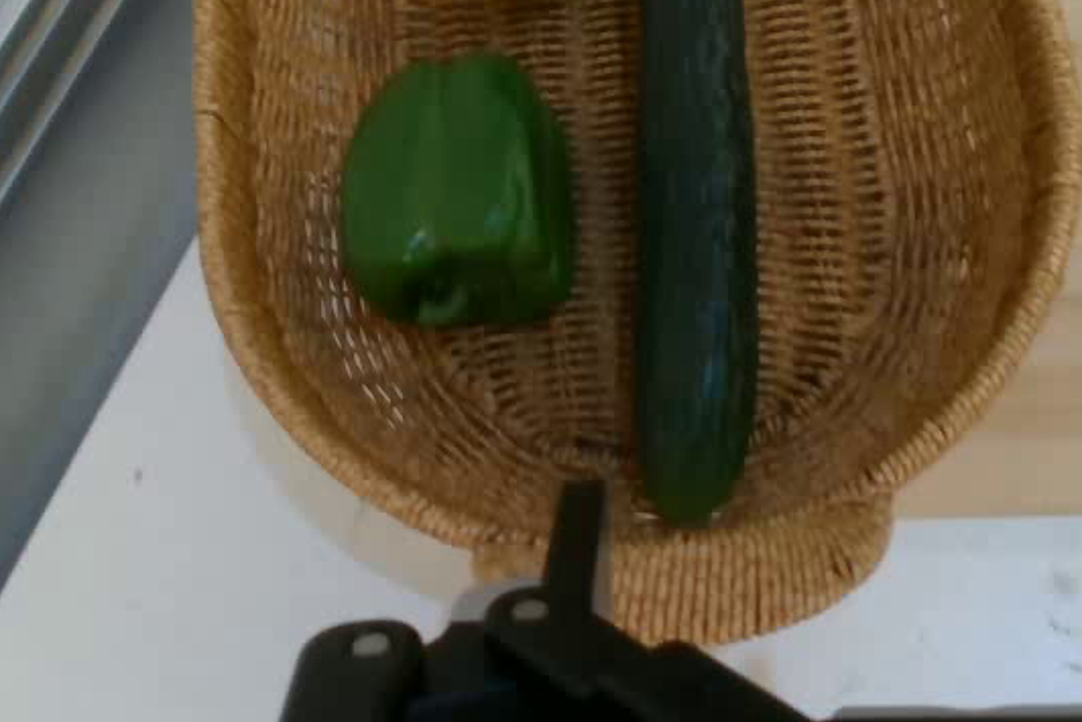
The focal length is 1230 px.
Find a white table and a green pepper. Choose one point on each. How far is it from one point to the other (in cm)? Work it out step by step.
White table: pixel (182, 586), depth ≈ 42.2 cm
Green pepper: pixel (458, 192), depth ≈ 37.8 cm
Difference in the image plane ≈ 16.5 cm
Depth difference = 42.2 - 37.8 = 4.4 cm
Total distance = sqrt(difference in the image plane^2 + depth difference^2) = sqrt(16.5^2 + 4.4^2) = 17.1 cm
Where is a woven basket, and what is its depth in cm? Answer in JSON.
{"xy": [973, 179], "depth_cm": 40.7}
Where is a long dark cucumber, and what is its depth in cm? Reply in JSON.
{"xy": [692, 179], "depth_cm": 38.5}
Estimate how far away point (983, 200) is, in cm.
40.0
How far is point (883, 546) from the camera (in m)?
0.346
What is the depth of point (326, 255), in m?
0.425
